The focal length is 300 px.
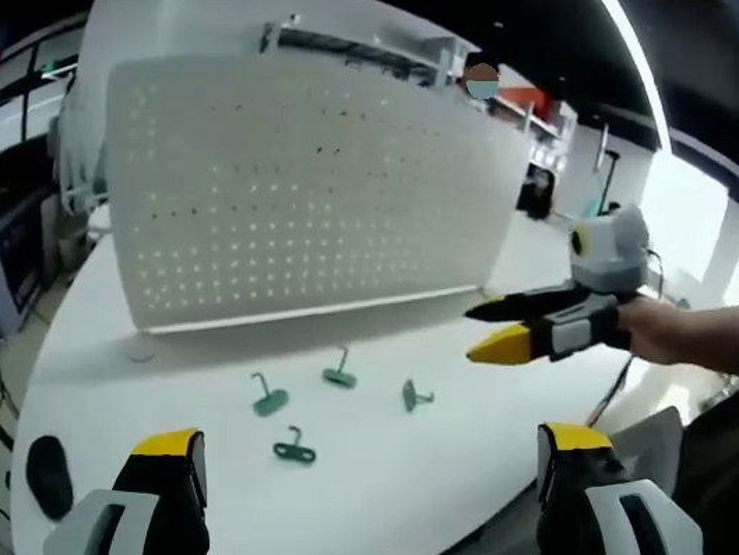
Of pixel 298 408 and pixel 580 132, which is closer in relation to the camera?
pixel 298 408

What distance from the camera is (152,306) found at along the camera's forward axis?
334 mm

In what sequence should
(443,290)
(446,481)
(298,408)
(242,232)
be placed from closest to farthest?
1. (446,481)
2. (298,408)
3. (242,232)
4. (443,290)

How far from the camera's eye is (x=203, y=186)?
30.1 centimetres

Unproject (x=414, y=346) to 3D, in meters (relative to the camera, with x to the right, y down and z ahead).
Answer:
(0.070, 0.106, 0.452)

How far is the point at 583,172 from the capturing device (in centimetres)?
404.7

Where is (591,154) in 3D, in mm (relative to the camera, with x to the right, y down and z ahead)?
(3958, -2264, 3875)

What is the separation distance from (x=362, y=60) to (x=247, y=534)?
320.2 cm

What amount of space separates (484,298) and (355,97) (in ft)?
1.629

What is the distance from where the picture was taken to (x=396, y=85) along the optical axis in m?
0.343

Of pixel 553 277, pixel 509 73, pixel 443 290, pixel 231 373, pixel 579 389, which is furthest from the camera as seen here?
pixel 509 73

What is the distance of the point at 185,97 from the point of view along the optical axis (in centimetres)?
23.6

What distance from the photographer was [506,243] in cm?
107.3

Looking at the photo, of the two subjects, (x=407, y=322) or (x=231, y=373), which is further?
(x=407, y=322)

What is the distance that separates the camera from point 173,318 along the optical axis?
0.359 meters

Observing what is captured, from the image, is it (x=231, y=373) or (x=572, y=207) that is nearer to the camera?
(x=231, y=373)

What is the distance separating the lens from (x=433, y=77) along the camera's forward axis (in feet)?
7.989

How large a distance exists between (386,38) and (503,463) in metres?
3.371

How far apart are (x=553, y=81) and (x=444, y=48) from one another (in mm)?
2195

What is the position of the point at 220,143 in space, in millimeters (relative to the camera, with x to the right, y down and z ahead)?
(-171, -156, 286)

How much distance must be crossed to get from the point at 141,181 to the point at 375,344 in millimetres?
391

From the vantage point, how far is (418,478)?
0.254 m

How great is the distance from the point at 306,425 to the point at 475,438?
0.670 feet
